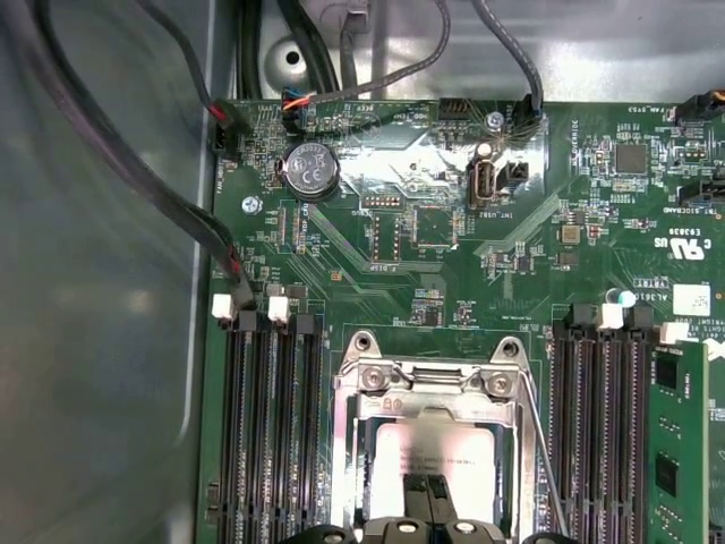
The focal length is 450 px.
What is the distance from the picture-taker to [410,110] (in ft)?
0.580

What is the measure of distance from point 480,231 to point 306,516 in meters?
0.126

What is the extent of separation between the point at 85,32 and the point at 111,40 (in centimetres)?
1.1

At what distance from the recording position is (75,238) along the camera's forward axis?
0.108 m

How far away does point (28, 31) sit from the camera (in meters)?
0.082

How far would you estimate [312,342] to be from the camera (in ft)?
0.562

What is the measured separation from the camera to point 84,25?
0.353ft

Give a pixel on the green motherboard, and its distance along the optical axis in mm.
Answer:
(454, 261), 172 mm

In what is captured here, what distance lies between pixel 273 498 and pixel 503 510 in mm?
85

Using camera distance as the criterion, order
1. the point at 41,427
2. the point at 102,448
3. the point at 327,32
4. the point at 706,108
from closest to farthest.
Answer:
the point at 41,427 < the point at 102,448 < the point at 706,108 < the point at 327,32

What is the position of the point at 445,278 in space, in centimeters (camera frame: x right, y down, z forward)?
(3.1, 0.1, 17.2)

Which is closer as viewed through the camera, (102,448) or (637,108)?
(102,448)

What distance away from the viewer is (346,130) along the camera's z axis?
0.178 meters

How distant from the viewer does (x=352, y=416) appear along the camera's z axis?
0.170 meters

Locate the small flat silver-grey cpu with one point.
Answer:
(435, 447)

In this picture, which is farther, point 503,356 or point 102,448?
point 503,356

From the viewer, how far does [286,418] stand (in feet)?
0.558

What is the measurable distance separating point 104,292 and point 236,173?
0.078m

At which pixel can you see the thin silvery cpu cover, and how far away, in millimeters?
[356,455], 168 millimeters

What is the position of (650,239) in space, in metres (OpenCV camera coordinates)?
(0.108, -0.014, 0.167)
